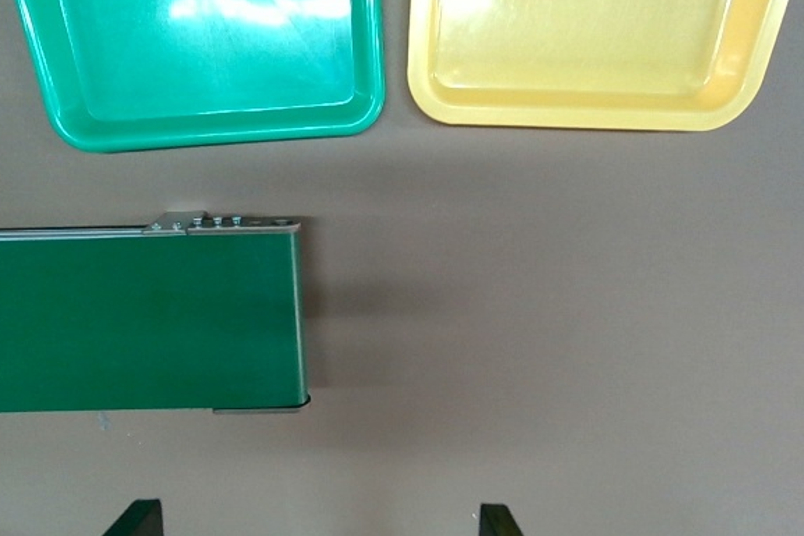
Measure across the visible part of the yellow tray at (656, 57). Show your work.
Actual span ~ 26.4 cm
Opposite edges: (408, 57), (768, 57)
Apparent span = 768 - 408 = 360 px
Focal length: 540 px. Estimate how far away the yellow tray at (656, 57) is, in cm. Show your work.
Depth = focal length * actual span / apparent span = 540 * 26.4 / 360 = 39.6 cm
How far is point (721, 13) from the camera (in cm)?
40.0
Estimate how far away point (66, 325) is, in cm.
41.9
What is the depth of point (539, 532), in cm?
61.3
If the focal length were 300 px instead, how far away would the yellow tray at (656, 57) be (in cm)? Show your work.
Depth = focal length * actual span / apparent span = 300 * 26.4 / 360 = 22.0 cm
